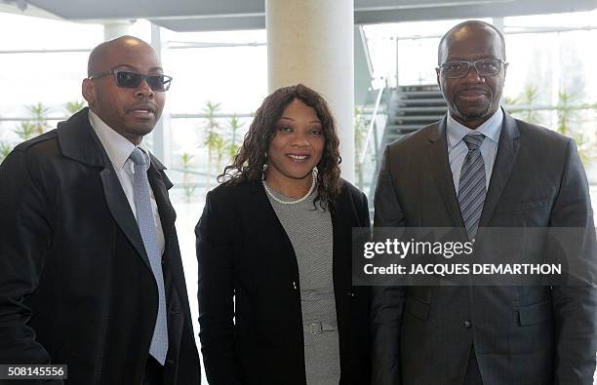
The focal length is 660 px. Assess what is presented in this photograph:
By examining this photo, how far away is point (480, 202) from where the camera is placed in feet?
7.30

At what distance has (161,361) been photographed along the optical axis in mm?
2131

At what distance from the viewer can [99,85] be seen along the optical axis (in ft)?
7.14

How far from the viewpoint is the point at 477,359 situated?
7.16 ft

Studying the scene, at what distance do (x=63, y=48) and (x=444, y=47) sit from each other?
36.6ft

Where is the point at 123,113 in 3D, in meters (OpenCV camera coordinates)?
(-0.58, -0.26, 2.17)

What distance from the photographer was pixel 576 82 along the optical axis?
12133mm

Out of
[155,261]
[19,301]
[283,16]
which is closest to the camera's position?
[19,301]

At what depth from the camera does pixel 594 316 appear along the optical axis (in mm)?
2156

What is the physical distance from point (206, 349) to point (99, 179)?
0.71 meters

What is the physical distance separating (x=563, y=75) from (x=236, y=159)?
11.1 meters

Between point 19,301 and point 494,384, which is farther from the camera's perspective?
point 494,384

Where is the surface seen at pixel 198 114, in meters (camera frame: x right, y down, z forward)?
(-1.96, -1.53, 12.85)

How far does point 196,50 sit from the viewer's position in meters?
12.4

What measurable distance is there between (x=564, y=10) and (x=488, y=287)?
9125mm

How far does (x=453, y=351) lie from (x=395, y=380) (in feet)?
0.78

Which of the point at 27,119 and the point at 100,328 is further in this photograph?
the point at 27,119

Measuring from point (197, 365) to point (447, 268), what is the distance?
96cm

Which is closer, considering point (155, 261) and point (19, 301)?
point (19, 301)

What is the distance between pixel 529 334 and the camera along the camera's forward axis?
219 cm

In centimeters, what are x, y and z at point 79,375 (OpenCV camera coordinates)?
(-66, 55, 196)

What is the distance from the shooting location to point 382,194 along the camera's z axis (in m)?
2.36

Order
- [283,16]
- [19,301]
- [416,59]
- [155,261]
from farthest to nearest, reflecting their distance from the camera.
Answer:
[416,59] > [283,16] > [155,261] > [19,301]
